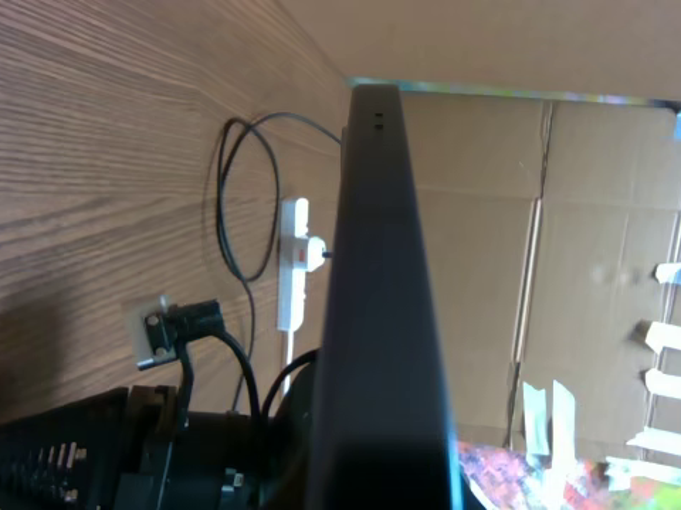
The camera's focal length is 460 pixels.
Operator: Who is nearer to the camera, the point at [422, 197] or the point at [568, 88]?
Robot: point at [568, 88]
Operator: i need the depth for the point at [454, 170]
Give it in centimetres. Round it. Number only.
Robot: 103
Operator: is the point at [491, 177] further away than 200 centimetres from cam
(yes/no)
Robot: No.
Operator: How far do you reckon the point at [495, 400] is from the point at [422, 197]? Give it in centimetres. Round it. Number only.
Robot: 51
